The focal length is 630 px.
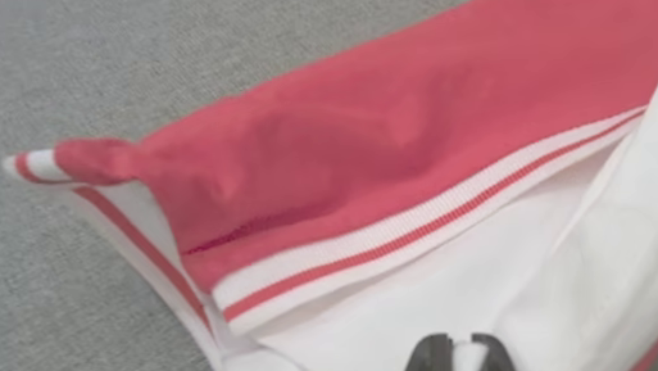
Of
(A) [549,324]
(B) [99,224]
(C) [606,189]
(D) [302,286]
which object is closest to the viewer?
(A) [549,324]

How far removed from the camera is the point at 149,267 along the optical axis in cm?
17.5

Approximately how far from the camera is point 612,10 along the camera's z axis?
0.696 ft

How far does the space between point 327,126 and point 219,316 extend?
56mm

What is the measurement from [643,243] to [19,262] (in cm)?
17.2

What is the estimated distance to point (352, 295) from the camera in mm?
153

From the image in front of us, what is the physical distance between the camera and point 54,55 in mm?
269

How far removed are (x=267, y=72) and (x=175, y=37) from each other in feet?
0.149

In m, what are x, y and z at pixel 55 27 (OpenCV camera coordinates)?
(-0.105, -0.060, 0.284)

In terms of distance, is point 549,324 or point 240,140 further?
point 240,140

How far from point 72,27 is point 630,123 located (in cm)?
21.8

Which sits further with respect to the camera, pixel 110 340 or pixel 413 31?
pixel 413 31

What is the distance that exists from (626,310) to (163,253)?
0.115m

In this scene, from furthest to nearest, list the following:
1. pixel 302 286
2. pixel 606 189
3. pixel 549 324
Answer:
pixel 302 286 → pixel 606 189 → pixel 549 324

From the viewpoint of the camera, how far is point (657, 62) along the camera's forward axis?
190mm

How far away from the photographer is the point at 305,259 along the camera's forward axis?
0.161m

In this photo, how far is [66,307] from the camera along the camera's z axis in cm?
18.7

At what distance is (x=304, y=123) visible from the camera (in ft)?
0.569

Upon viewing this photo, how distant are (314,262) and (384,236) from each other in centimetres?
1.9

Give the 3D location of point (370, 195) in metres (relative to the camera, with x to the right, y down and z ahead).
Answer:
(0.011, 0.003, 0.173)

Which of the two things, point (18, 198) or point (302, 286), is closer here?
point (302, 286)

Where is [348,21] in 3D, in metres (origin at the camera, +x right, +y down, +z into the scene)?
(0.009, -0.062, 0.258)

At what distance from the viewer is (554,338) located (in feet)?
0.333
